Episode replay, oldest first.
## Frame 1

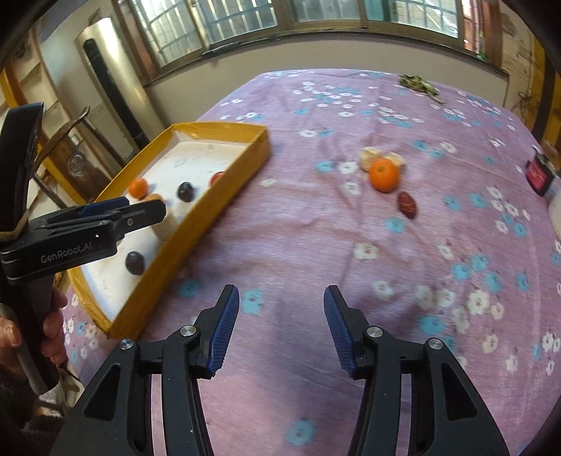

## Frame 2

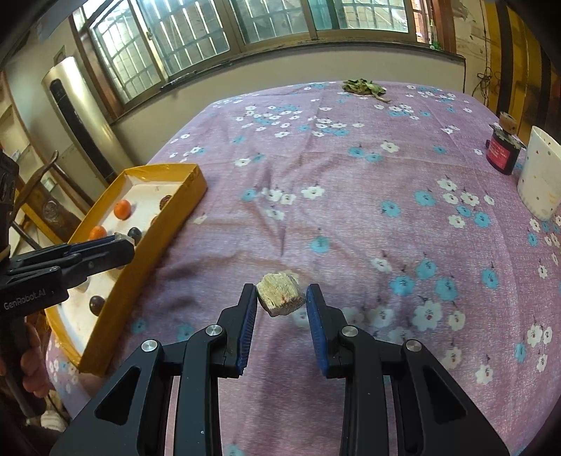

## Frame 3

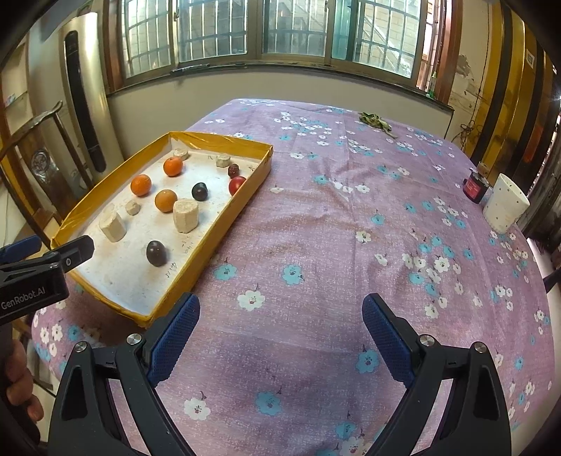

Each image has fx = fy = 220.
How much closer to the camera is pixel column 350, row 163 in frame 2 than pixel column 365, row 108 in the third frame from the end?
0.072 metres
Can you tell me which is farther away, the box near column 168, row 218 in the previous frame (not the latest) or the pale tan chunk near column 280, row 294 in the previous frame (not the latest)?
the box
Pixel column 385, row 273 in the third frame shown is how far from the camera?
0.224 metres
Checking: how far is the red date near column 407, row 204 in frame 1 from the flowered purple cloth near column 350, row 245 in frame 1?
0.072 metres
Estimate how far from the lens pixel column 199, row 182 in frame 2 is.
0.279 metres
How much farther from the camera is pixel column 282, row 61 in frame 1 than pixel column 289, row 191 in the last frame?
0.693 metres
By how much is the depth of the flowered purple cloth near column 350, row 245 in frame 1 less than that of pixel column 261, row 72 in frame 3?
0.889 metres
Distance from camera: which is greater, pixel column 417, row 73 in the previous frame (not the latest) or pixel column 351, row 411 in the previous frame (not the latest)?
pixel column 417, row 73 in the previous frame (not the latest)
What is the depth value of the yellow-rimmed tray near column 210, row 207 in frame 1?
0.220 metres
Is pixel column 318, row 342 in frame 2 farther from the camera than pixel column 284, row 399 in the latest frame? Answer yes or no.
no
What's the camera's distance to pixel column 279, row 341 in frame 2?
0.151 metres
